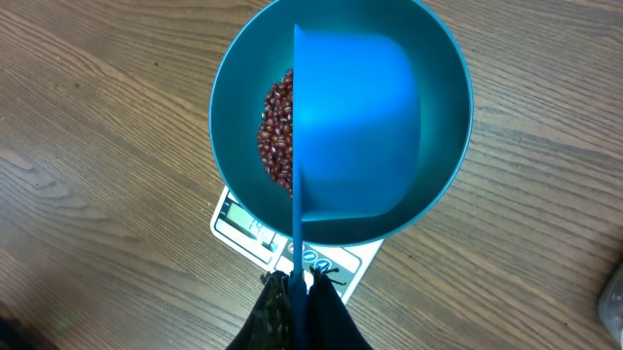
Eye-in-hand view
pixel (464,17) distance from lens (inches) ... 11
pixel (531,112)/pixel (67,327) farther from lens ... pixel (67,327)
pixel (504,219) distance from lens (inches) ... 10
pixel (205,26) distance to camera (inches) ... 13
pixel (277,241) camera depth (inches) ... 12
pixel (457,235) z distance from camera (inches) ... 11
3D distance between pixel (205,26) and pixel (67,327) (inches) ... 16
